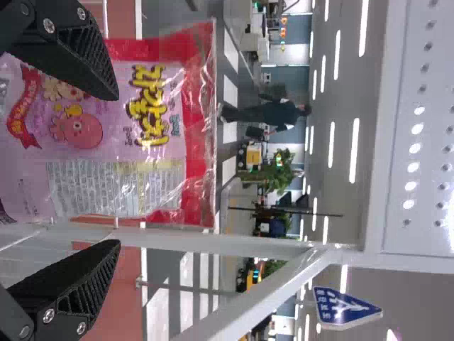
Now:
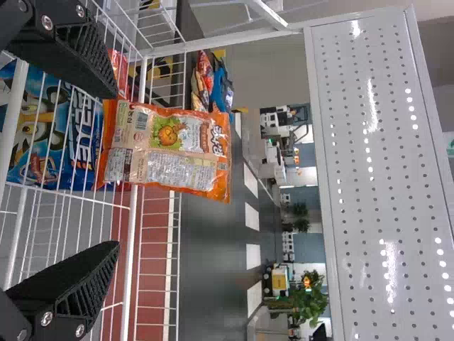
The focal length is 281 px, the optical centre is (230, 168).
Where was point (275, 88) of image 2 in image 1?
out of view
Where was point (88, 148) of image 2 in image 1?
out of view
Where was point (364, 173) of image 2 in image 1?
out of view
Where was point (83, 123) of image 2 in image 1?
out of view
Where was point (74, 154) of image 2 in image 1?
out of view
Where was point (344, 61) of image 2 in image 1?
out of view
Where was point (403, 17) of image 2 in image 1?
out of view
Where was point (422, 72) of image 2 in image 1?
out of view
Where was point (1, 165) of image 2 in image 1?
out of view
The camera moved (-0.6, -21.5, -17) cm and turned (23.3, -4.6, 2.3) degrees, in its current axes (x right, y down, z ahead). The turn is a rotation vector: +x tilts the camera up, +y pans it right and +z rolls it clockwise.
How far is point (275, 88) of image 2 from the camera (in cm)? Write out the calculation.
Same point in image 1: out of view, so can't triangulate
Depth ≈ 229.1 cm
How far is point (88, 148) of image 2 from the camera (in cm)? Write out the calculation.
Same point in image 1: out of view, so can't triangulate
Depth ≈ 49.5 cm
